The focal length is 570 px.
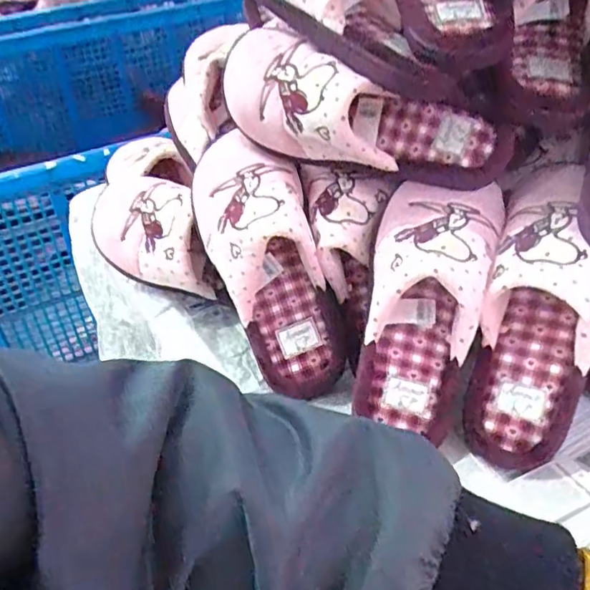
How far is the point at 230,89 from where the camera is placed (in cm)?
50.0

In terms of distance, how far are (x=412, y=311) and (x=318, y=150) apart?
149mm

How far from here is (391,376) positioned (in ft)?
1.45

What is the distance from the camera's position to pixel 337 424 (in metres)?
0.27

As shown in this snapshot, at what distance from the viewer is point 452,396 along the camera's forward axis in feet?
1.45

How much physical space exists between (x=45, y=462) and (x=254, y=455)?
8.6 centimetres

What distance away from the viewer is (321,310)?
0.50 m

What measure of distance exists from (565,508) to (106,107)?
1451 millimetres

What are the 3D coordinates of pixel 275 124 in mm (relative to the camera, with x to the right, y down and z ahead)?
(-16, -138, 464)

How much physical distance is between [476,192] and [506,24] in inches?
4.83

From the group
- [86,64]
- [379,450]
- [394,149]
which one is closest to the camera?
[379,450]

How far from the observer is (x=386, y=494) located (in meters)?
0.26

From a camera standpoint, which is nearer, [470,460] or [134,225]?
[470,460]

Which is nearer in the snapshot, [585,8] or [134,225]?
[585,8]

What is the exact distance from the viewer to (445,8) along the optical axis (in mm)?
414

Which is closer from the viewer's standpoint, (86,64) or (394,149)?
(394,149)

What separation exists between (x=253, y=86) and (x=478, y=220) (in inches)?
8.43

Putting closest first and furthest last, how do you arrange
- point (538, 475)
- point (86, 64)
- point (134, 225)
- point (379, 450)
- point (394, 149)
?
1. point (379, 450)
2. point (538, 475)
3. point (394, 149)
4. point (134, 225)
5. point (86, 64)

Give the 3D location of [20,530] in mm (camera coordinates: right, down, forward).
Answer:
(-106, 91, 222)

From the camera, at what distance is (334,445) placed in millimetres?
261

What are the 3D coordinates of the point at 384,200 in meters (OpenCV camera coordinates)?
(0.078, -0.082, 0.498)

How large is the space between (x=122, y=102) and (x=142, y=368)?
1.37 metres

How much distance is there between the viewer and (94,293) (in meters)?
0.68
